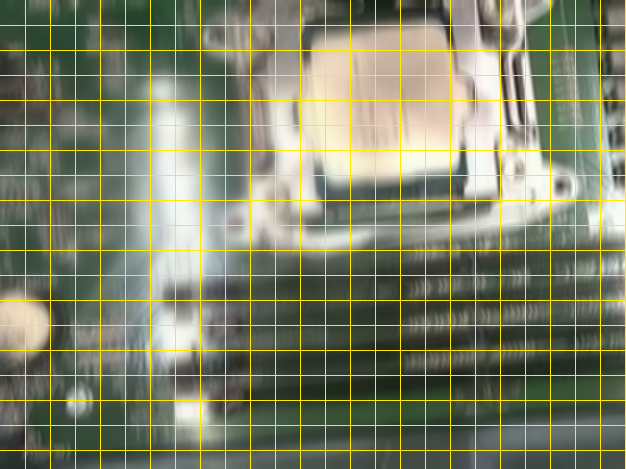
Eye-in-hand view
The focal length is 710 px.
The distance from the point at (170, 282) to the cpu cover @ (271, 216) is 0.037 m.
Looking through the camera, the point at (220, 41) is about 0.216 m away.
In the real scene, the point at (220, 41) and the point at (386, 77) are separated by 0.053 m, point to point.
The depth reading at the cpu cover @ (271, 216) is 0.204 m.
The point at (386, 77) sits 0.197 m from the camera.
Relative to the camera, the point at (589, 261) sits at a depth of 0.190 m.
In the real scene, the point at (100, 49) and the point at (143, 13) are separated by 0.017 m, point to point.
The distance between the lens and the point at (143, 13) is 0.221 m.
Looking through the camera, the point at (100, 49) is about 0.223 m away.
